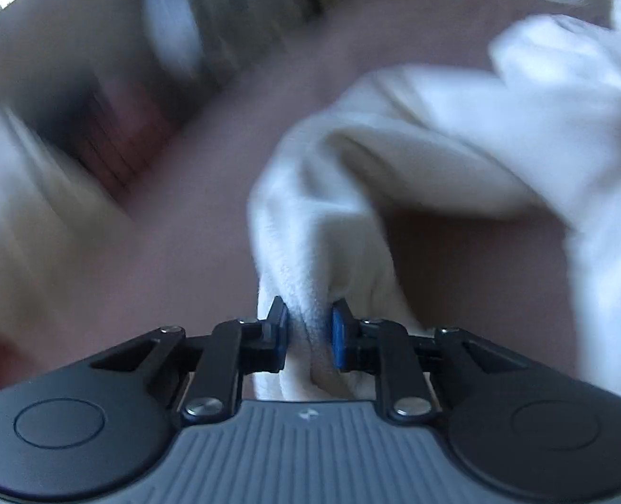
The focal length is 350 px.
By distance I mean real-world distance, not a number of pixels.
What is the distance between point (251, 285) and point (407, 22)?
0.49 meters

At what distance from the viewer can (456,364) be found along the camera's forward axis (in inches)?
3.04

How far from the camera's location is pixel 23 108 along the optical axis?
393 millimetres

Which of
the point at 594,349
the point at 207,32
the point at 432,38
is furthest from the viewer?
the point at 207,32

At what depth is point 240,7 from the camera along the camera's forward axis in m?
0.59

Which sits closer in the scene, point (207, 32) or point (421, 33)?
point (421, 33)

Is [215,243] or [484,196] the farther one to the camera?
[215,243]

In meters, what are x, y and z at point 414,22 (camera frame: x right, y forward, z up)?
(0.166, 0.457, 0.360)

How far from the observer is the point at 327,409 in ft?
0.21

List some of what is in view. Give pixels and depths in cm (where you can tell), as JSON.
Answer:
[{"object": "white fleece", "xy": [515, 142]}, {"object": "bed", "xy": [189, 232], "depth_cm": 32.2}]

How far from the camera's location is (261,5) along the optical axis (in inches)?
24.25

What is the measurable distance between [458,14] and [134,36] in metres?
0.58

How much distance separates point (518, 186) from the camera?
0.639 feet

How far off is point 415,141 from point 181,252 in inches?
8.77

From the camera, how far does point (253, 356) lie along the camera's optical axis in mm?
98

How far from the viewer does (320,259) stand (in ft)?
0.43

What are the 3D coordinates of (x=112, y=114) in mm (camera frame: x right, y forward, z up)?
(-351, 524, 240)

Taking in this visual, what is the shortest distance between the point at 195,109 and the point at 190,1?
229mm
